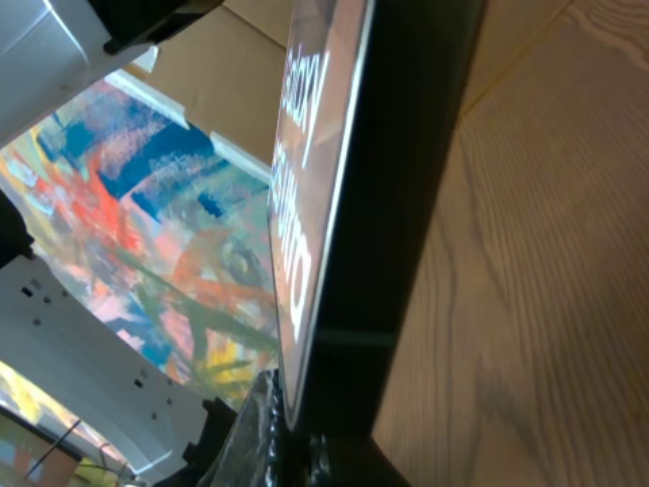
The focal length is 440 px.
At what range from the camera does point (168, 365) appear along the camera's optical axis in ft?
4.32

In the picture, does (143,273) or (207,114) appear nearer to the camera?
(207,114)

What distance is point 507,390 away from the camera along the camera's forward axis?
330mm

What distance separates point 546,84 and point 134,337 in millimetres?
1197

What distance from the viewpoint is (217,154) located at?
85.7 cm

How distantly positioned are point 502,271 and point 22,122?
0.39 metres

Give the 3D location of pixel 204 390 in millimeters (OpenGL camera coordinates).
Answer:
(-382, -466, -1362)

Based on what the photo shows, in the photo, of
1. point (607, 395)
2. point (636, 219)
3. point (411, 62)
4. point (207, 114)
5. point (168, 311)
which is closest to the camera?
point (411, 62)

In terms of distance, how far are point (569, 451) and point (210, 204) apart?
79.6cm

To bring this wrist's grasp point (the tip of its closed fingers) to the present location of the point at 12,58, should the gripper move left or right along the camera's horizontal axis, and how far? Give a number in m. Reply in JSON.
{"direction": "left", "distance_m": 0.139}

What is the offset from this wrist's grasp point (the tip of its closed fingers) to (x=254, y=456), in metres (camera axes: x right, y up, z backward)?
(-0.001, 0.003, 0.032)

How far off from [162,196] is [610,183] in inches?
32.24

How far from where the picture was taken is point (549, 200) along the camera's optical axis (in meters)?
0.41

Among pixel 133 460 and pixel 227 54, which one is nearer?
pixel 133 460

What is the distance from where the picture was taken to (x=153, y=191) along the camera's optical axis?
933 millimetres

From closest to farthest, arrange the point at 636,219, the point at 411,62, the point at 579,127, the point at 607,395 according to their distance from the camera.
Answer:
1. the point at 411,62
2. the point at 607,395
3. the point at 636,219
4. the point at 579,127

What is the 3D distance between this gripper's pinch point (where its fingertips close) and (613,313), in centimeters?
27.5

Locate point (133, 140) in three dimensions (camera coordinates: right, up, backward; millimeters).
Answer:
(-394, 213, -866)

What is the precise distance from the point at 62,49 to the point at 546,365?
1.128 ft

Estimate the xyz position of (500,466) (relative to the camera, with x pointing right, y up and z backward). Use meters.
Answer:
(0.114, -0.146, -0.298)

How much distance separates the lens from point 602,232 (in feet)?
1.11

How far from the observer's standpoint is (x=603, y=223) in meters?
0.34

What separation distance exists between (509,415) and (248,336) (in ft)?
3.04

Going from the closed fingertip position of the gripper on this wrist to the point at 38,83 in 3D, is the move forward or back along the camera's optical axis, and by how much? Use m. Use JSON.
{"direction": "forward", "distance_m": 0.109}

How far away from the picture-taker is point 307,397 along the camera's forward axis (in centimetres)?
6.3

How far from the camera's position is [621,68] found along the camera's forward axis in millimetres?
428

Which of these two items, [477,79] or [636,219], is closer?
[636,219]
